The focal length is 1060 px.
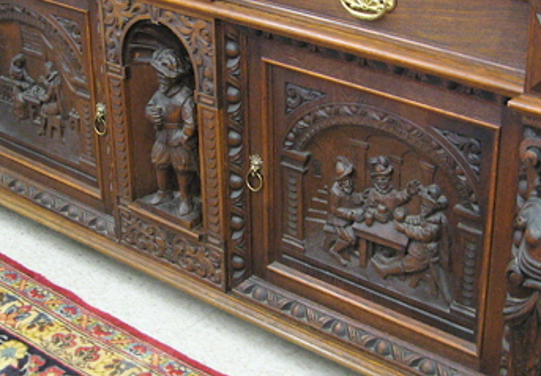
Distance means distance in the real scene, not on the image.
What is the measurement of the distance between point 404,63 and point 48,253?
118 cm

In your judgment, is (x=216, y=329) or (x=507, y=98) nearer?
(x=507, y=98)

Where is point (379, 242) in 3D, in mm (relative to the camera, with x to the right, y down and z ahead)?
(193, 96, 1866)

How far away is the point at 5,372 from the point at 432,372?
83 cm

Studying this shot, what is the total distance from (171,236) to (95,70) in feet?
1.24

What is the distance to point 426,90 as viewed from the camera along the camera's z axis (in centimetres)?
167

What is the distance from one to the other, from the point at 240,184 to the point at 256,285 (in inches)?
8.5

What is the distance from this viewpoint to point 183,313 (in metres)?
2.25

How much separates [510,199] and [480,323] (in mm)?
238

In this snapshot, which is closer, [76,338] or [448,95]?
[448,95]

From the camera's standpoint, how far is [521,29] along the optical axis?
1.49m

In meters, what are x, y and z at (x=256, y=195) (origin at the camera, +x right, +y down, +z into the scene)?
(-0.03, 0.01, 2.01)

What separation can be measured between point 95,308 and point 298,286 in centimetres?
49

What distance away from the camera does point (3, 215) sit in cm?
266

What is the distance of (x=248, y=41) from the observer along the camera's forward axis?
1.89 m

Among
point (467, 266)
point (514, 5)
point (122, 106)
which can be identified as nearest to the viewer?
point (514, 5)

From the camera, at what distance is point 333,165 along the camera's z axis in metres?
1.89

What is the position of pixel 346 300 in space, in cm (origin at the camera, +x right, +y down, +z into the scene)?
(14, 21, 195)

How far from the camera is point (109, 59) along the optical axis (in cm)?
211

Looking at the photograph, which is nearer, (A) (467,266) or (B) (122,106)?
(A) (467,266)

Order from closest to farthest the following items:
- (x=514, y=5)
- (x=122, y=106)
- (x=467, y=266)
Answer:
(x=514, y=5)
(x=467, y=266)
(x=122, y=106)

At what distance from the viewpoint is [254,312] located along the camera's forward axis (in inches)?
82.0

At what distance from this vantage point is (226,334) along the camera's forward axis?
2.18 metres
